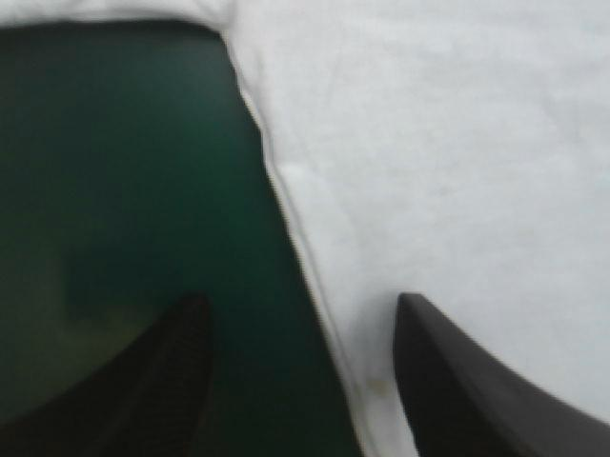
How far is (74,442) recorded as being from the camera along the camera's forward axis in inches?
2.39

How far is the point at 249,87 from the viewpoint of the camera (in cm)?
11.9

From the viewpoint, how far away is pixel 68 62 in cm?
11.5

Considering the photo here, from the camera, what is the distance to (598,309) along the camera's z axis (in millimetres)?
131

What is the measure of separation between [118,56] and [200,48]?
0.78 inches

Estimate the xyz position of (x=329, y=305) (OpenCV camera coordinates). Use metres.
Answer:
(0.007, 0.026, 0.122)

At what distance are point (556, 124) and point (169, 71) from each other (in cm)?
10.1

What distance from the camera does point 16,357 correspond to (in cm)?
12.1

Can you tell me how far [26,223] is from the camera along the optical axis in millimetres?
118

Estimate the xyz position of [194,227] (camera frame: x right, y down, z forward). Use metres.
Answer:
(-0.027, 0.006, 0.122)

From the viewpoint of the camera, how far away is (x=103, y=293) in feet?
0.40

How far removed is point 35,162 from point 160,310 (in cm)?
4.8

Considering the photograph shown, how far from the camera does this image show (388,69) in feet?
0.40

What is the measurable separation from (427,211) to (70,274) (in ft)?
0.30

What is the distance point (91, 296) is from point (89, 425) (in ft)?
0.20

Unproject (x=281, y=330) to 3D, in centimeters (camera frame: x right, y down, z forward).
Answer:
(-0.5, 3.4, 12.6)

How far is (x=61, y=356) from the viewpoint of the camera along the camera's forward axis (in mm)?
121

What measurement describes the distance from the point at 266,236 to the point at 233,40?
5.0cm
